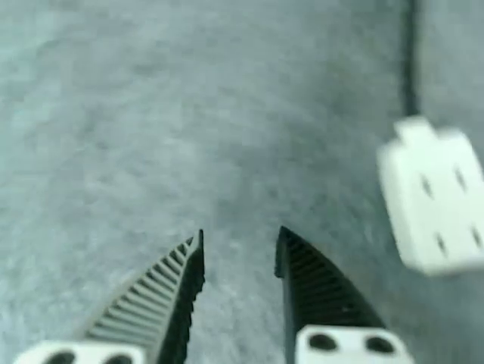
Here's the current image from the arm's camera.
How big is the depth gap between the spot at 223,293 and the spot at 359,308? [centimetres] 5.7 centimetres
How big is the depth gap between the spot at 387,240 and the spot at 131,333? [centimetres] 5.3 centimetres
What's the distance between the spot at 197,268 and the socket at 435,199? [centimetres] 8.2 centimetres
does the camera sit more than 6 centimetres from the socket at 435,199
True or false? true
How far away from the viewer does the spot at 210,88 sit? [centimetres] 13.1 centimetres
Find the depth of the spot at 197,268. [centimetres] 11.1 centimetres
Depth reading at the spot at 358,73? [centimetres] 12.3 centimetres
